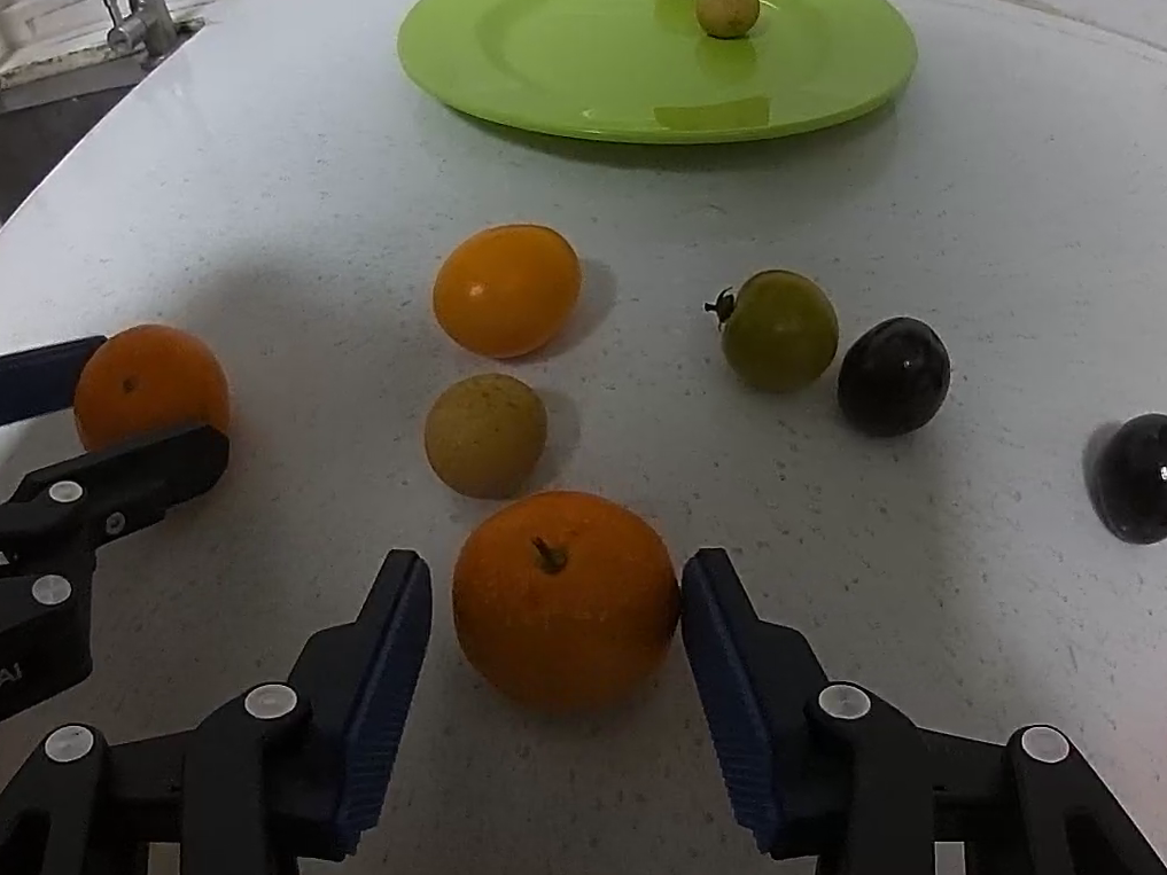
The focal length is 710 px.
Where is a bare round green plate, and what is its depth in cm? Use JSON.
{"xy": [560, 40], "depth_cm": 28.3}
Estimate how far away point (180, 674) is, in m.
0.133
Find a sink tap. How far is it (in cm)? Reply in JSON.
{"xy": [146, 25], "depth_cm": 36.7}
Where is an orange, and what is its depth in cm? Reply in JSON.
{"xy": [567, 590], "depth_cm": 10.7}
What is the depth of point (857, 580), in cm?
13.6
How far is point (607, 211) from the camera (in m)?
0.214
